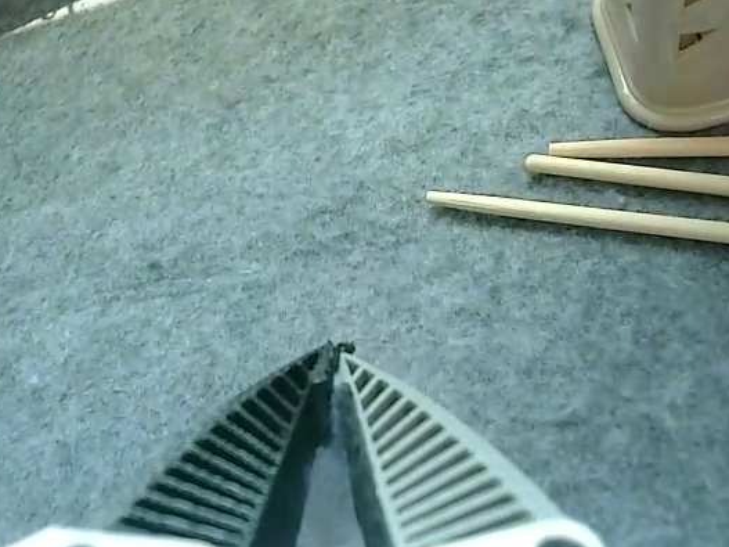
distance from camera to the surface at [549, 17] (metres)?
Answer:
0.229 m
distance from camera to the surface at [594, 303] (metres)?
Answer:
0.175 m
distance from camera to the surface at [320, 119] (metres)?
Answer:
0.244 m
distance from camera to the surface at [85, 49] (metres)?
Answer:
0.330 m
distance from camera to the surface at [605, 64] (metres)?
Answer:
0.212 m
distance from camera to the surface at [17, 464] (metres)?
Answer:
0.220 m
